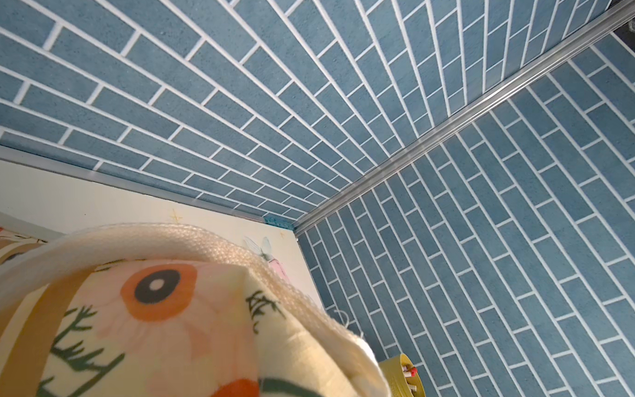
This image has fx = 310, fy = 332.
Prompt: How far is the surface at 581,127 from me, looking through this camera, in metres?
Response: roughly 0.780 m

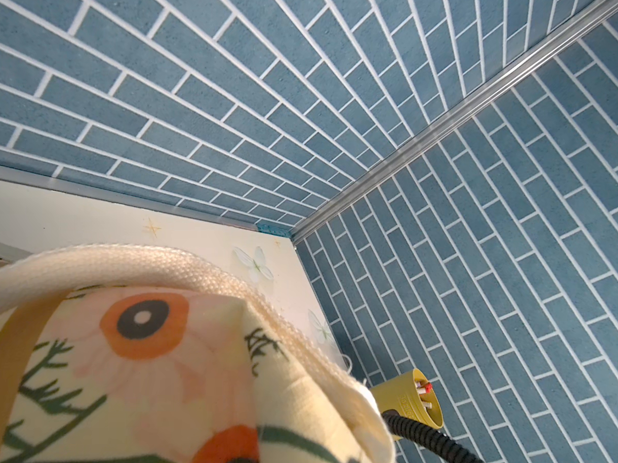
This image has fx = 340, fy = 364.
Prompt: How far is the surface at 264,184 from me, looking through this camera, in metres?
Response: roughly 0.717 m

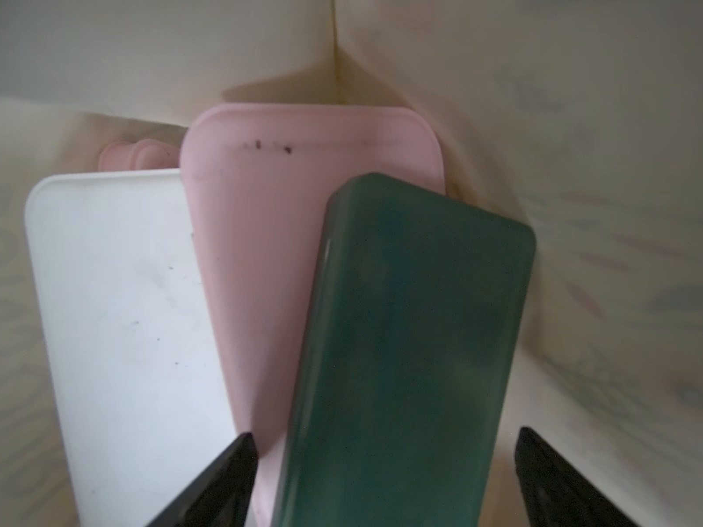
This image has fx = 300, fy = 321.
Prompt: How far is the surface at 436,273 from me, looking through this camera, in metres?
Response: roughly 0.090 m

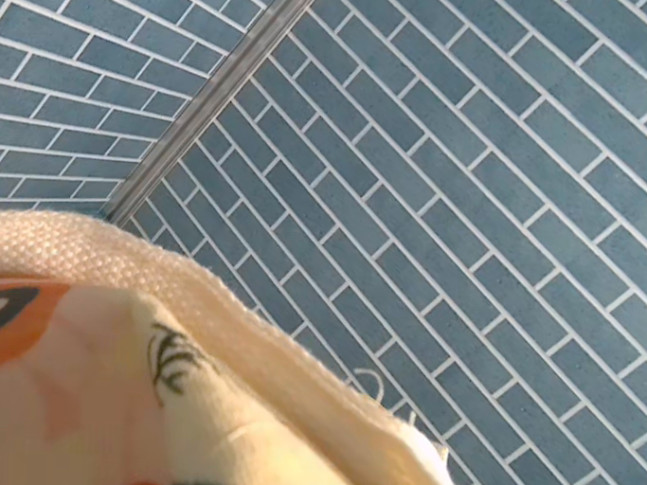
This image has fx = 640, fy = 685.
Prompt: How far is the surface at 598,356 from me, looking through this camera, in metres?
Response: roughly 0.785 m

